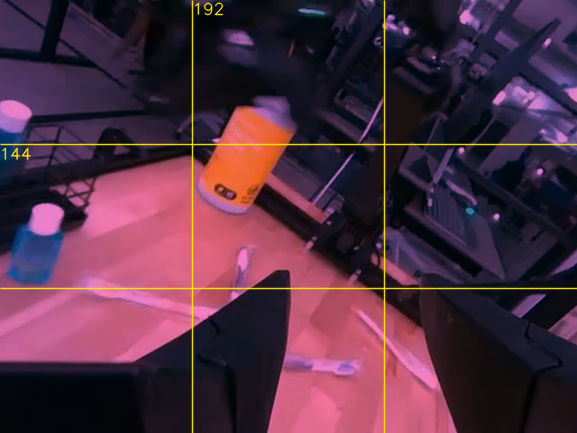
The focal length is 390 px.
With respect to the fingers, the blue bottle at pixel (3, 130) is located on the left.
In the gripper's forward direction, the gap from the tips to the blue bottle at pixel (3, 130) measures 27 centimetres.
